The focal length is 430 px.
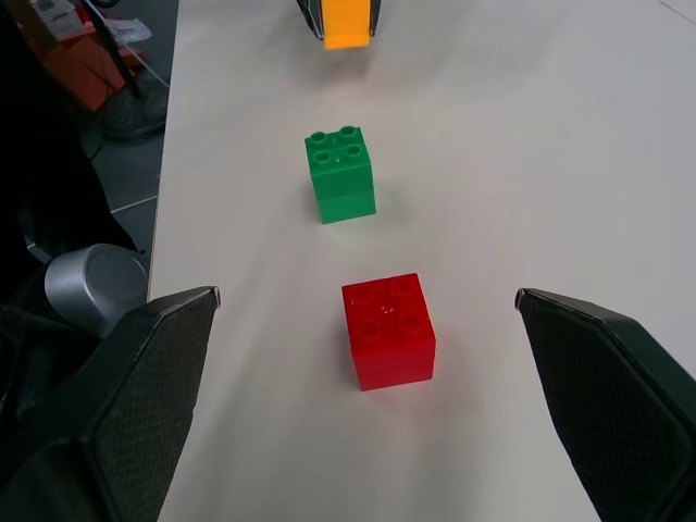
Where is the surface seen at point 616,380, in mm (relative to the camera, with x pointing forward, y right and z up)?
(67, 43, -19)

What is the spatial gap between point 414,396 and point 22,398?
0.843ft

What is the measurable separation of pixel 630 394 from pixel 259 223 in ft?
0.65

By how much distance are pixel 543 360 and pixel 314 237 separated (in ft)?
0.50

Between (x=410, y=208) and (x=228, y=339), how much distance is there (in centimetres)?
11.6

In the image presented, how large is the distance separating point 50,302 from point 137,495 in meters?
0.37

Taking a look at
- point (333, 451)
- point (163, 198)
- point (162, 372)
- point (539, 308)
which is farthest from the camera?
point (163, 198)

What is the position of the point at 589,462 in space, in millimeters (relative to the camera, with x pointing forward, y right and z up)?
(73, 42, -35)

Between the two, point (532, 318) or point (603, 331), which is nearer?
point (603, 331)

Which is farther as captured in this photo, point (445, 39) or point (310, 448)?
point (445, 39)

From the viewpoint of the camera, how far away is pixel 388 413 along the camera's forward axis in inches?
6.62

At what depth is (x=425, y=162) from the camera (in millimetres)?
252

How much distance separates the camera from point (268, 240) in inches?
9.03

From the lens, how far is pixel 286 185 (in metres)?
0.25

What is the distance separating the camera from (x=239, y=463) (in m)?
0.16

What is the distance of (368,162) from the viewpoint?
0.20 meters

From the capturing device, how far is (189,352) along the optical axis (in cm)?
8.4

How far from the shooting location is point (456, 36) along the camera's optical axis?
13.02 inches

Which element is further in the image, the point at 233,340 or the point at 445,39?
the point at 445,39

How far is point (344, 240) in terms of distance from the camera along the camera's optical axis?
0.736 ft

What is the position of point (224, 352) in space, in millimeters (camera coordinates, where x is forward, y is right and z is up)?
(193, -53, -42)

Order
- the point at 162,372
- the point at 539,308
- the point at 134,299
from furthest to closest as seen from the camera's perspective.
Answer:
the point at 134,299 → the point at 539,308 → the point at 162,372

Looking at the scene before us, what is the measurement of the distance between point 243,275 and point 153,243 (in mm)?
59
